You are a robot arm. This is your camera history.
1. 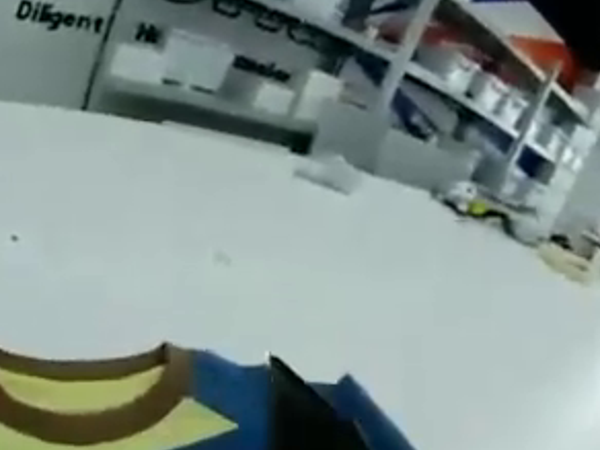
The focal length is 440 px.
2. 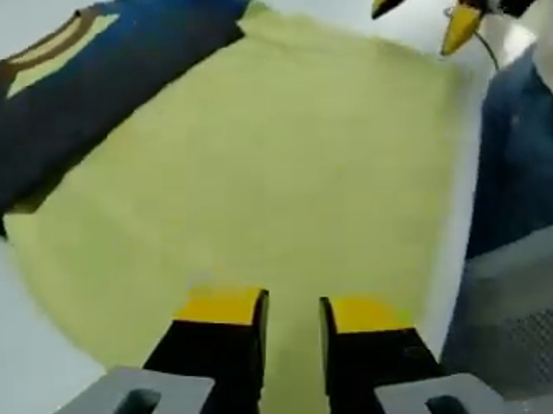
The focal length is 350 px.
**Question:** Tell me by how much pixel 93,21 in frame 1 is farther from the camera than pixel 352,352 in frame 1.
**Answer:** 1.70 meters.

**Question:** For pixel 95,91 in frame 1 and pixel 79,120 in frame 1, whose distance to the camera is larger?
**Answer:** Looks like pixel 95,91 in frame 1.

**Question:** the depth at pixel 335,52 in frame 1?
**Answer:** Looks like 2.84 meters.

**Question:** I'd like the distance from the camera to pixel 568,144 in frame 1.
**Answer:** Pixel 568,144 in frame 1 sits about 3.81 meters away.

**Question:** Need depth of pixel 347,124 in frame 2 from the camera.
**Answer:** I'd say 0.26 meters.

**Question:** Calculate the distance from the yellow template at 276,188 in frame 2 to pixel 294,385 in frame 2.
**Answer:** I get 0.12 meters.

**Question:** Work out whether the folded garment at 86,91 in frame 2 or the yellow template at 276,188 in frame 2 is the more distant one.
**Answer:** Probably the folded garment.

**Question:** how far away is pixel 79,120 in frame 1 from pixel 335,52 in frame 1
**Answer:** approx 2.41 meters

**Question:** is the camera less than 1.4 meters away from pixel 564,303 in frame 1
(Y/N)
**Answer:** Y

